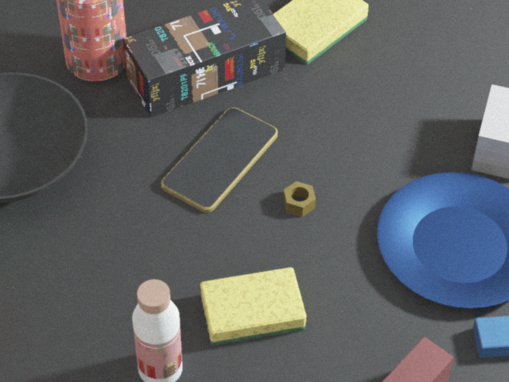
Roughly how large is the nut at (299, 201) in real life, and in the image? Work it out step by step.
Actual span ≈ 3.7 cm
Opposite edges: (299, 182), (299, 215)
Apparent span = 215 - 182 = 33 px
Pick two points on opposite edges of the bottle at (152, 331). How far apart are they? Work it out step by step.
Actual span ≈ 4.3 cm
Opposite edges: (133, 333), (179, 329)
Apparent span = √((179 - 133)² + (333 - 329)²) = 46 px
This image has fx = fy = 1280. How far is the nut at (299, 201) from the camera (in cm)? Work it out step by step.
Distance = focal length · actual span / apparent span = 1280 · 3.7 / 33 = 143.5 cm
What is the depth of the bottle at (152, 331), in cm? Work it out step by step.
Distance = focal length · actual span / apparent span = 1280 · 4.3 / 46 = 119.7 cm
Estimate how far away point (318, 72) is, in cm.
154.0
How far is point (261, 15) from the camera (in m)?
1.508
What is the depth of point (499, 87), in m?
1.447
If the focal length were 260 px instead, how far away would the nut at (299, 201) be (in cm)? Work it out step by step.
Distance = focal length · actual span / apparent span = 260 · 3.7 / 33 = 29.2 cm
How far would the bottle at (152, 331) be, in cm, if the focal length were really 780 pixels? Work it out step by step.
Distance = focal length · actual span / apparent span = 780 · 4.3 / 46 = 72.9 cm
